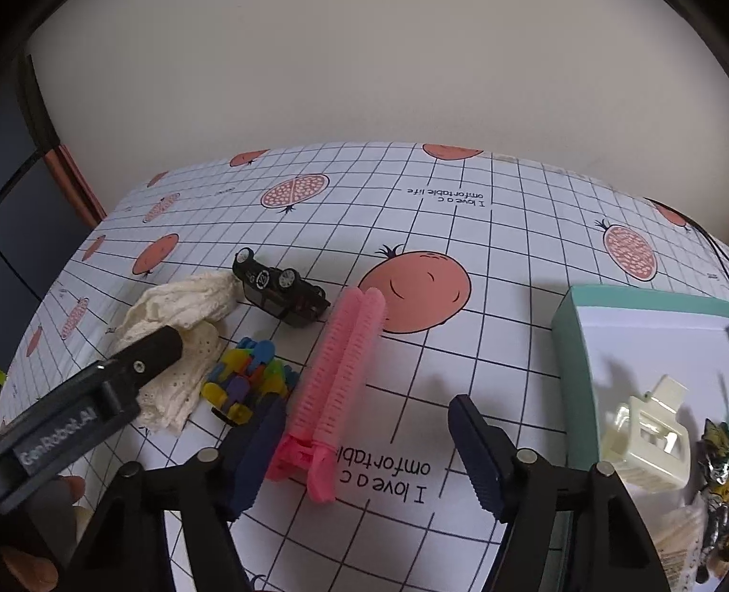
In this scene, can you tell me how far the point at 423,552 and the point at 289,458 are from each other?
0.07 meters

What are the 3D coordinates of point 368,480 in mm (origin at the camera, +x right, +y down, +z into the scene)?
(2, 83, 113)

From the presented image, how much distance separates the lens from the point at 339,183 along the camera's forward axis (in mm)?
274

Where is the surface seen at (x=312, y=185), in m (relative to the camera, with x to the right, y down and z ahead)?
(-0.053, -0.115, 0.283)

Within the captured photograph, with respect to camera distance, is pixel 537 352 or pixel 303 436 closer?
pixel 303 436

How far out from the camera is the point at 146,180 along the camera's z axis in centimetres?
51.9

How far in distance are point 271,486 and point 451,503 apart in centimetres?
8.5

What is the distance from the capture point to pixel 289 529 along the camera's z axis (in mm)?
100

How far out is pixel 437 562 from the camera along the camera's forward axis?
8.2cm

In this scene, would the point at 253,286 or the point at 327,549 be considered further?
the point at 253,286

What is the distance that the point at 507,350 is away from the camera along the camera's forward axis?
5.57 inches

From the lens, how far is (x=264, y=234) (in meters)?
0.24

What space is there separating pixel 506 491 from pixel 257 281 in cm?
15.8

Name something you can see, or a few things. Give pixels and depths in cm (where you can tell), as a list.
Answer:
- small multicoloured toy (248, 379): 11.7 cm
- cloth (179, 317): 13.9 cm
- teal-rimmed open box (644, 313)
- black toy car (276, 289): 15.5 cm
- pink hair clip (340, 370): 12.9 cm

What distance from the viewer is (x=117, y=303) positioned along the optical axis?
0.23 m

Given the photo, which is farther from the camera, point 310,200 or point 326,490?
point 310,200

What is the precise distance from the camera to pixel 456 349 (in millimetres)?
147

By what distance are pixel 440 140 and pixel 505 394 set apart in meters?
0.31
